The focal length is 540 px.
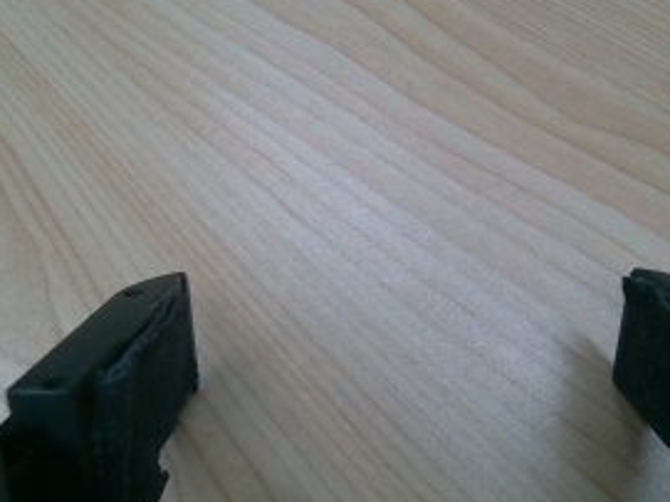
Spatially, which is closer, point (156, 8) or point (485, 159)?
point (485, 159)

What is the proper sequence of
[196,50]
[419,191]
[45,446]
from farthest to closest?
[196,50] > [419,191] > [45,446]

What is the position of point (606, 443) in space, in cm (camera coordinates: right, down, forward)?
(4.9, 3.5, 9.4)

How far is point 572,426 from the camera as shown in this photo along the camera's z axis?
0.315 ft

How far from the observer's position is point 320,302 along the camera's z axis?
0.110m

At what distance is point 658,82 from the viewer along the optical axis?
0.139 metres

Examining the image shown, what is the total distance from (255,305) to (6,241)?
57mm

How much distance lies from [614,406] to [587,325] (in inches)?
0.65

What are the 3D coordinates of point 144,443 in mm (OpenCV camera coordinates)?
(-23, 24, 67)

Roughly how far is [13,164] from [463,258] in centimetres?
10.7

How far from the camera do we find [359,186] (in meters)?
0.125

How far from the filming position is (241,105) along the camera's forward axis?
13.9 cm

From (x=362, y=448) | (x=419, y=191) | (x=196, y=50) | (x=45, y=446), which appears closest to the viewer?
(x=45, y=446)

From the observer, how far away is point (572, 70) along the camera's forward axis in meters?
0.142

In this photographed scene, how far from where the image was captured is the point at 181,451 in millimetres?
97

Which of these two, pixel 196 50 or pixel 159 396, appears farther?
pixel 196 50

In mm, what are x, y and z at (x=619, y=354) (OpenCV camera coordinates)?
(53, 19, 98)

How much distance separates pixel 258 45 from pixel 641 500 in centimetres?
13.8

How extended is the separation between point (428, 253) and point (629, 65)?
0.082 metres

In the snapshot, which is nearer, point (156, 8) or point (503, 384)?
point (503, 384)

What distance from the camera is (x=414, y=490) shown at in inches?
3.61

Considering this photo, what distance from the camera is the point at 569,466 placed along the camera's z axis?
0.093 metres
